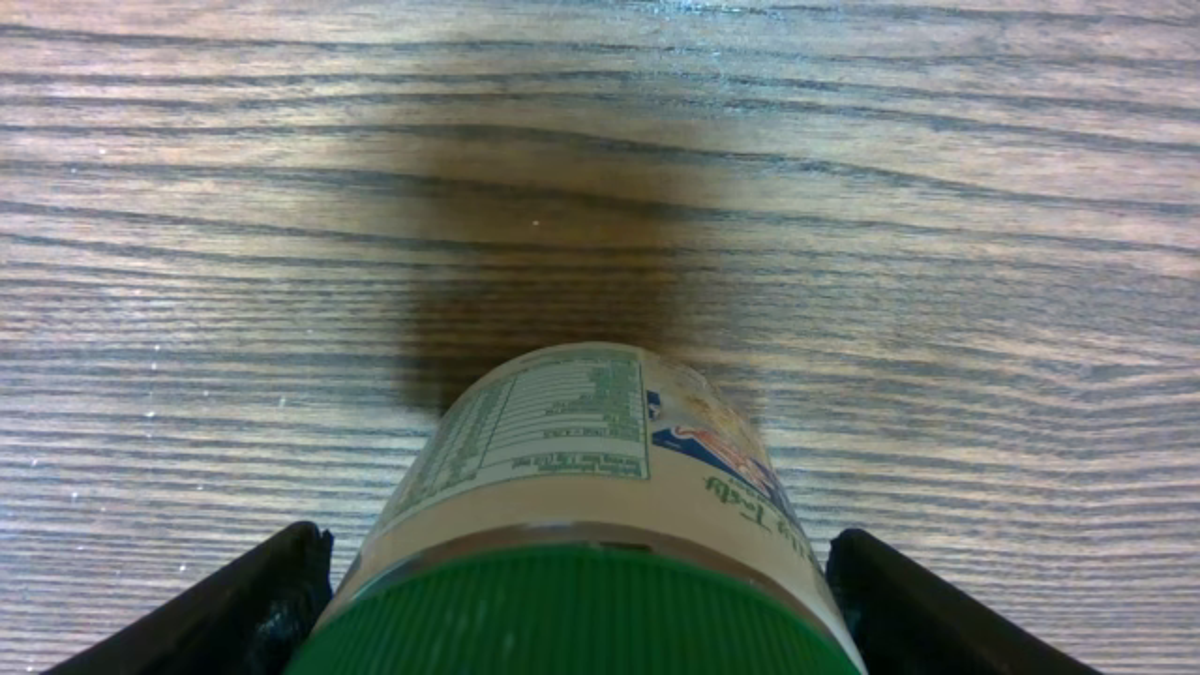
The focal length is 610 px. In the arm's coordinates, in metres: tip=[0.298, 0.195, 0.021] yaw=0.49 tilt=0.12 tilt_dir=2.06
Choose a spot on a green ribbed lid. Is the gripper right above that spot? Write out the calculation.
Green ribbed lid: at (544, 608)
Where the gripper would land: (594, 464)
Gap right in the image ≈ -0.004 m
Gap up in the image ≈ 0.022 m, after correcting for the viewing angle (in raw pixels, the point is below the landing spot)
Image right, in the arm's axes = (cos(yaw), sin(yaw)) = (cos(0.49), sin(0.49)) = (0.882, 0.471)
Image up, in the arm's axes = (-sin(yaw), cos(yaw)) = (-0.471, 0.882)
Move = gap right * image right + gap up * image up = -0.004 * (0.882, 0.471) + 0.022 * (-0.471, 0.882) = (-0.014, 0.018) m
Target = tip + move = (0.298, 0.195) + (-0.014, 0.018) = (0.284, 0.213) m
Length of the move = sqrt((-0.014)^2 + 0.018^2) = 0.023 m
Lined up (within 0.02 m)? 0.023 >= 0.02, so no
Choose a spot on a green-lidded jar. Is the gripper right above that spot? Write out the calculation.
Green-lidded jar: at (585, 546)
Where the gripper would land: (594, 464)
Gap right in the image ≈ -0.001 m
Gap up in the image ≈ 0.023 m, after correcting for the viewing angle (in raw pixels, the point is below the landing spot)
Image right, in the arm's axes = (cos(yaw), sin(yaw)) = (cos(0.49), sin(0.49)) = (0.882, 0.471)
Image up, in the arm's axes = (-sin(yaw), cos(yaw)) = (-0.471, 0.882)
Move = gap right * image right + gap up * image up = -0.001 * (0.882, 0.471) + 0.023 * (-0.471, 0.882) = (-0.012, 0.020) m
Target = tip + move = (0.298, 0.195) + (-0.012, 0.020) = (0.286, 0.215) m
Length of the move = sqrt((-0.012)^2 + 0.020^2) = 0.023 m
Lined up (within 0.02 m)? 0.023 >= 0.02, so no
